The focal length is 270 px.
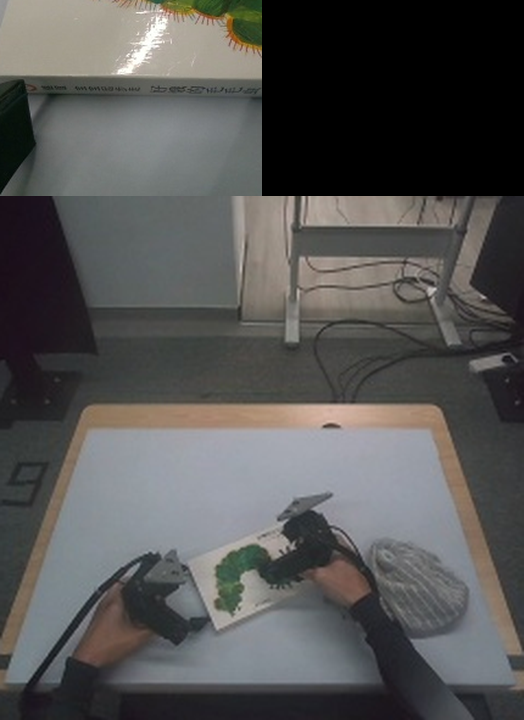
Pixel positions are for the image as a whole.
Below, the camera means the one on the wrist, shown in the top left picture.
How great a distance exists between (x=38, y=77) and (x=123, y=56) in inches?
1.16

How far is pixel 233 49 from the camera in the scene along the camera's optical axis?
9.1 cm

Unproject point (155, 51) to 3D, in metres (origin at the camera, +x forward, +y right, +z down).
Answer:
(0.091, 0.009, -0.016)

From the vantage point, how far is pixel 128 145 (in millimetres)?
96

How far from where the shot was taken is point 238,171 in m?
0.091

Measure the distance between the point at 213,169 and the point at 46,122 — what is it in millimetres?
63

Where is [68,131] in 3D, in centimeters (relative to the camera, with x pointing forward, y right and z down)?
(9.8, -2.3, 1.2)

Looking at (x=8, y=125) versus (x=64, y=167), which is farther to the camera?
(x=64, y=167)

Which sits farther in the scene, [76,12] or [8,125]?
[76,12]

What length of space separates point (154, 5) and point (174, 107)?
39 millimetres

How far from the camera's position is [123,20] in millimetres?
96

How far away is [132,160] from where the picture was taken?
0.308 feet

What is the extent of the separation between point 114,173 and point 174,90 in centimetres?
3.6

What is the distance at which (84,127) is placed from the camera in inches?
3.90

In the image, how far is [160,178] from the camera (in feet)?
0.300

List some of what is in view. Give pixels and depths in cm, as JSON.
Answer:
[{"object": "book", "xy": [179, 39], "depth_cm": 9.3}]

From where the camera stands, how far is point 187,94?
0.097m
